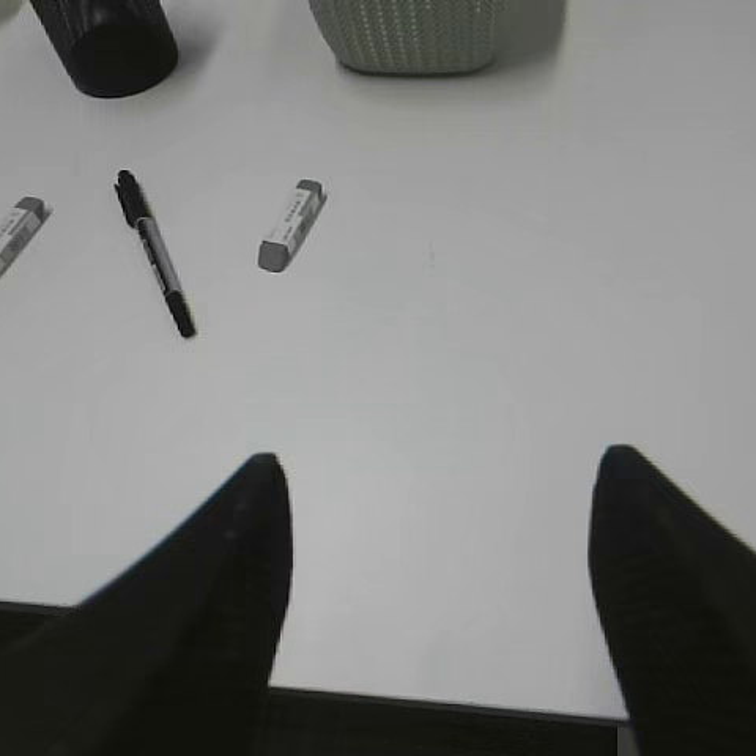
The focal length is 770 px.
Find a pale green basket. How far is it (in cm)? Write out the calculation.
Position in the image: (410, 38)
Opposite edges: (325, 37), (503, 37)
Size in pixels = 503 - 325 = 178 px
Actual size ≈ 11.7 cm
Distance = focal length × actual size / size in pixels = 770 × 11.7 / 178 = 50.6 cm
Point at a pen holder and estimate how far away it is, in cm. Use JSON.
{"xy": [117, 46], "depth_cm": 51.6}
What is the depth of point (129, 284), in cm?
44.2
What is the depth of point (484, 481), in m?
0.358
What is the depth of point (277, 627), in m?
0.114
